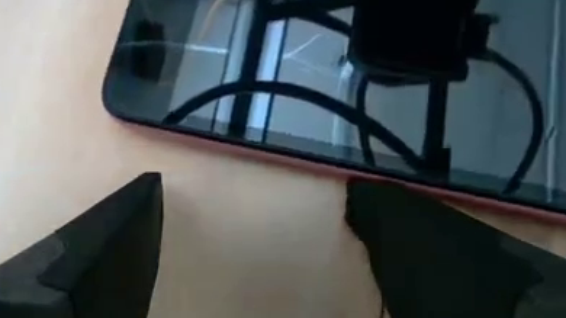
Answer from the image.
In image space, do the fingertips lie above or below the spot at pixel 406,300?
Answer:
Above
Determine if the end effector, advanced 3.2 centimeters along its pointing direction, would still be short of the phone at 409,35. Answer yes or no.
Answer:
No
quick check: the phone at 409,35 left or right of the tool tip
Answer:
right
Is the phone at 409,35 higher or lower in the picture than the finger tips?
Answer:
Higher
